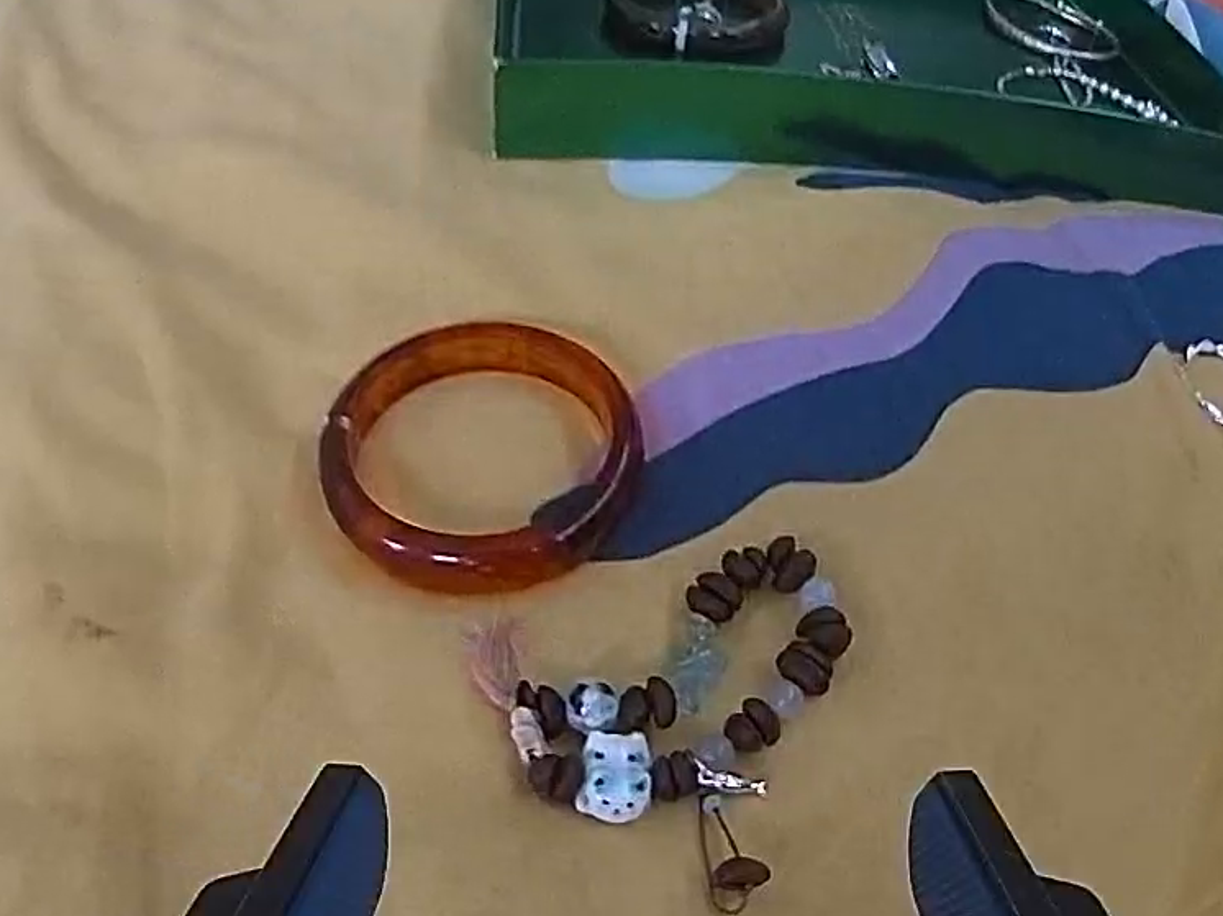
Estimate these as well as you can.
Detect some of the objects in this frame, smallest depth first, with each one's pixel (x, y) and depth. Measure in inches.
brown beaded bracelet: [584, 746], 7.4 in
amber bangle: [530, 556], 8.4 in

